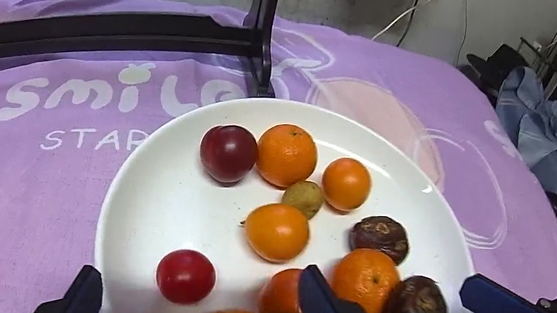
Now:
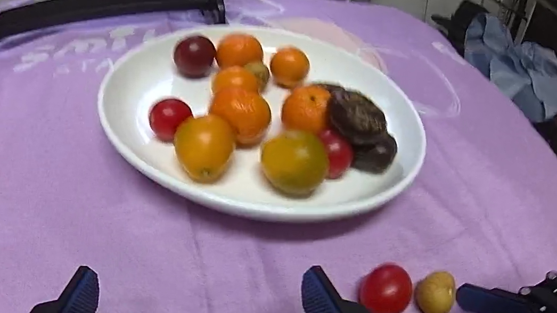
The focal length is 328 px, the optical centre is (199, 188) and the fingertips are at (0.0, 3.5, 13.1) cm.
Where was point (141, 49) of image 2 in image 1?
[159, 133]
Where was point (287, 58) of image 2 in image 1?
[347, 178]
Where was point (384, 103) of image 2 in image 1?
[440, 242]
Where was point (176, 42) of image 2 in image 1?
[207, 130]
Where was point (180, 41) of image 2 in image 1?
[212, 130]
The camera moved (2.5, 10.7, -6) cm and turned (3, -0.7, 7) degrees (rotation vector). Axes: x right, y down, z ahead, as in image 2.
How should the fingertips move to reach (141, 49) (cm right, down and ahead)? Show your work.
Same point in image 1: (159, 133)
Lens distortion: too large to triangulate
Depth by eye ≈ 27.7 cm
Right of the camera ≈ -5.3 cm
Down from the camera ≈ -12.7 cm
Offset = (right, down, depth) − fingertips = (-5.3, -12.7, 27.7) − (0.0, 3.5, 13.1) = (-5.3, -16.2, 14.6) cm
Between the fingers? no
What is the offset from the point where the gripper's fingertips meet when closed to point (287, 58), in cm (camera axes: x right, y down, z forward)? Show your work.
Same point in image 1: (347, 178)
Lens distortion: too large to triangulate
Depth by eye ≈ 26.5 cm
Right of the camera ≈ 7.8 cm
Down from the camera ≈ -11.5 cm
Offset = (right, down, depth) − fingertips = (7.8, -11.5, 26.5) − (0.0, 3.5, 13.1) = (7.8, -15.0, 13.4) cm
Between the fingers? no
